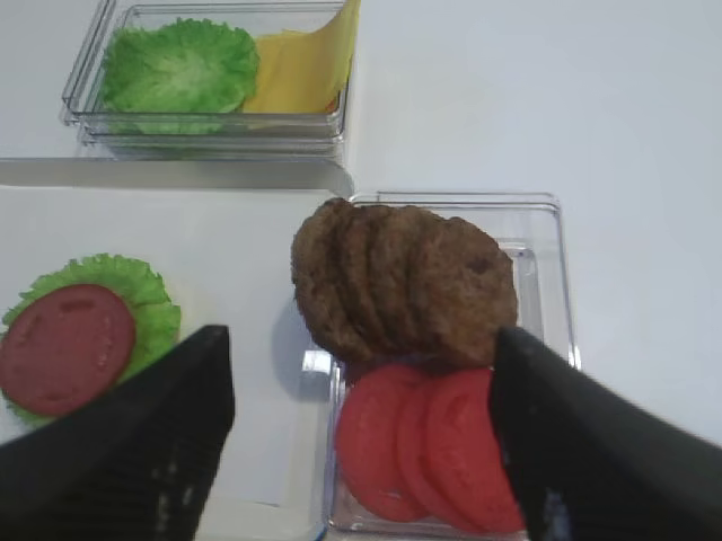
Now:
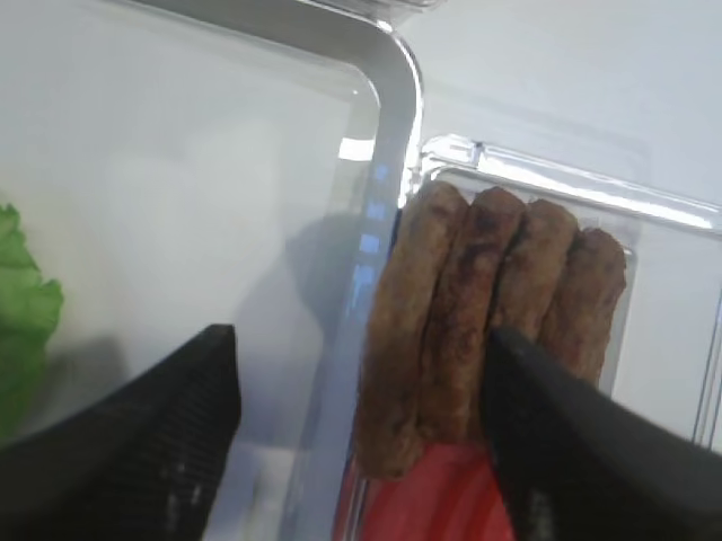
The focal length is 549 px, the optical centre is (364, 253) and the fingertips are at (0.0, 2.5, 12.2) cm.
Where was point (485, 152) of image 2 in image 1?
[384, 195]
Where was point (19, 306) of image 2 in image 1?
[161, 320]
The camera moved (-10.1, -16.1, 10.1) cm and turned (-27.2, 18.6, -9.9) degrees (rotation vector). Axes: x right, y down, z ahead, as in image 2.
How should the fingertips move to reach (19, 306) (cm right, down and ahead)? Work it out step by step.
Match in image 1: (161, 320)
Lens distortion: small
Without the rotation = (161, 320) rotated by (27.2, -18.6, 9.9) degrees = (-97, -34)
Parallax in y = -34 - 306 = -340 px
Pixels from centre = -34 - 253 = -287 px
Depth = (focal length * move down - pixels from centre * move ahead) / parallax = (549 * (-16.1) - (-287) * 10.1) / (-340) = (-8838.9 - (-2898.7)) / (-340) = -5940.2 / (-340) = 17.5 cm
Right of the camera ~ -10.8 cm
Down from the camera ~ 1.7 cm
From the fingertips = (right, down, depth) - fingertips = (-10.8, 1.7, 17.5) - (0.0, 2.5, 12.2) = (-10.8, -0.8, 5.3) cm
Between the fingers? no
